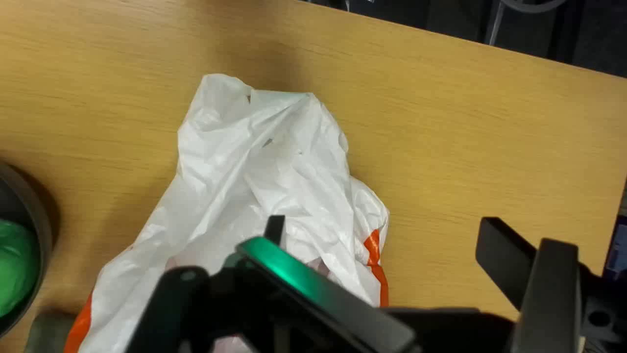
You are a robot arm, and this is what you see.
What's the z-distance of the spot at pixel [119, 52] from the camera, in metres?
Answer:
Approximately 0.317 m.
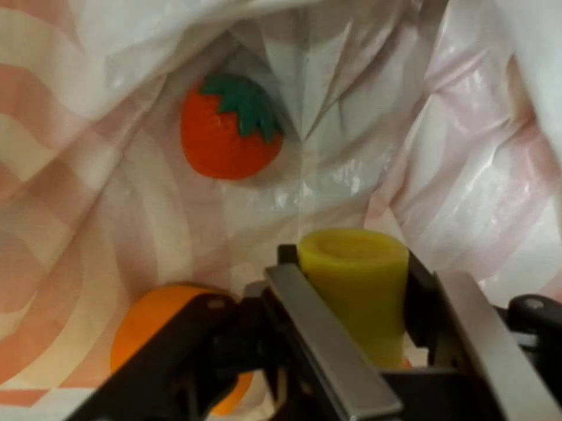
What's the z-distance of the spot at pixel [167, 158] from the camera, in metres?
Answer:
Approximately 0.211 m.
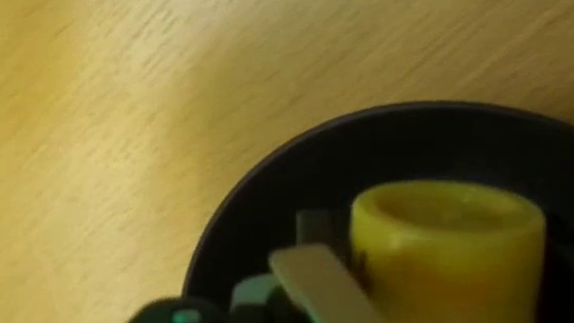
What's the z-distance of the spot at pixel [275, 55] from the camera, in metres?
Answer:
Approximately 0.284 m.
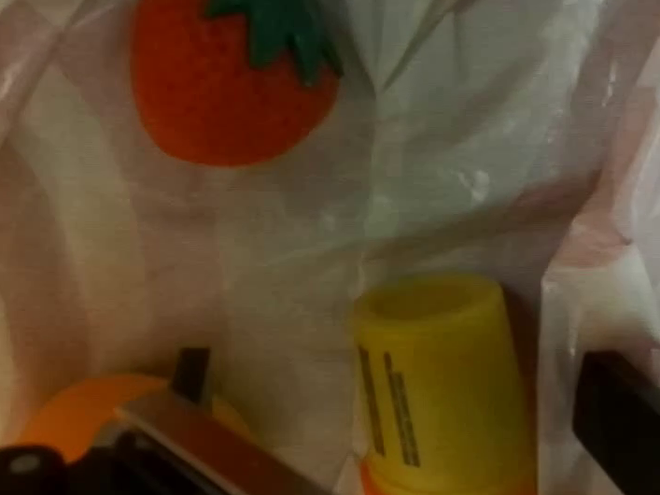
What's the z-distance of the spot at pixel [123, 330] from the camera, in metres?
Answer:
Approximately 0.195 m.
